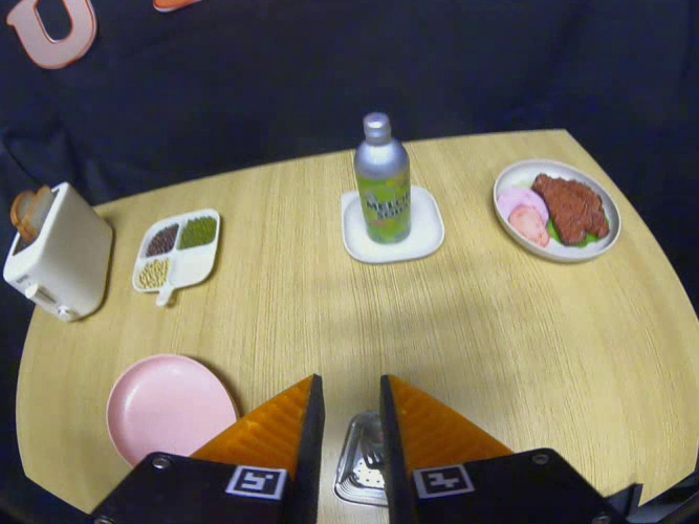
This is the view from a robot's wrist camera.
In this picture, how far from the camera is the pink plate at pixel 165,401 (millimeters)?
348
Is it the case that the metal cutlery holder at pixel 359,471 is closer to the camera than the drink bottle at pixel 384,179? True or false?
True.
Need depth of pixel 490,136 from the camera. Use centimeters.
57.2
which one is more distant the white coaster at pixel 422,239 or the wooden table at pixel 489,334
white coaster
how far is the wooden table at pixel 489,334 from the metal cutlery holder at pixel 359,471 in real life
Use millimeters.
213
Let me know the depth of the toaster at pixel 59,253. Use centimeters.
37.9
